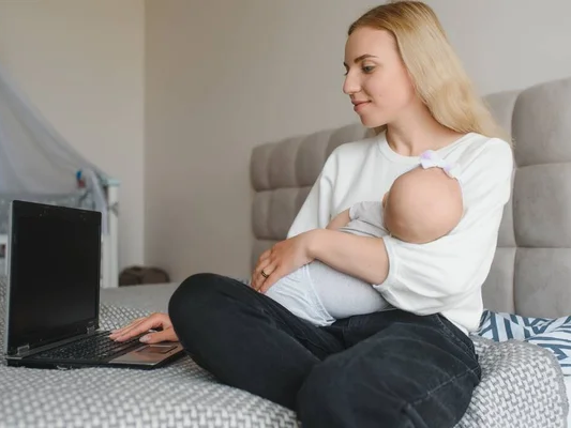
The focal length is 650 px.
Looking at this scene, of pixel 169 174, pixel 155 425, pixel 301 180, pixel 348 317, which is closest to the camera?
pixel 155 425

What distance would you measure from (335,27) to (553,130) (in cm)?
93

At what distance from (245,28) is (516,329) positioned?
1726 millimetres

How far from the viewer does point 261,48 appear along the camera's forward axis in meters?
2.43

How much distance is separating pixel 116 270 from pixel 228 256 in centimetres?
48

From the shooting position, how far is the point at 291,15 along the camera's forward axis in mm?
2258

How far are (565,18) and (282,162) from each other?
96 centimetres

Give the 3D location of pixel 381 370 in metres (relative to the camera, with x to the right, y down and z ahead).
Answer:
(0.10, 0.17, 0.70)

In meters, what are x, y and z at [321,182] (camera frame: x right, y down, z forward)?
(0.07, -0.06, 1.23)

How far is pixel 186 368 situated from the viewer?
926 mm

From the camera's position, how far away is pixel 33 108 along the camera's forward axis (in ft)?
9.24

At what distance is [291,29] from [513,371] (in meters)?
1.65

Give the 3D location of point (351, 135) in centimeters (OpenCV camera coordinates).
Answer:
(18, -21, 176)

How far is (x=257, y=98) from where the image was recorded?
2461 millimetres

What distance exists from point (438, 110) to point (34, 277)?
685mm

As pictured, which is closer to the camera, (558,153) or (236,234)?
(558,153)

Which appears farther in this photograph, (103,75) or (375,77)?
(103,75)

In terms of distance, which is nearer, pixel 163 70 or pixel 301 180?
pixel 301 180

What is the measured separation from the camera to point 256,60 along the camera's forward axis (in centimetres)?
246

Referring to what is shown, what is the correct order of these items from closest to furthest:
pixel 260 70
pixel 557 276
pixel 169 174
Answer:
pixel 557 276
pixel 260 70
pixel 169 174

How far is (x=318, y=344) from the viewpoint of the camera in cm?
91

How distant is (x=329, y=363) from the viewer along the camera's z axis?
696mm

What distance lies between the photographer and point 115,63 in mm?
3366
